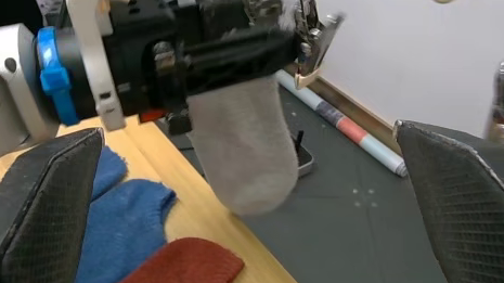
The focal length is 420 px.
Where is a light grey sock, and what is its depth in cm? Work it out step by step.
Location: (240, 136)
Edges: (201, 161), (291, 137)
Size in pixels = sqrt((291 - 201)**2 + (161 - 137)**2) = 93 px
Real size ~ 6.3 cm
Distance = focal length * real size / size in pixels = 420 * 6.3 / 93 = 28.5 cm
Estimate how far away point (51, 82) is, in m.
0.189
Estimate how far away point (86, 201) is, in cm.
9.3
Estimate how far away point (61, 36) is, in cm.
19.9
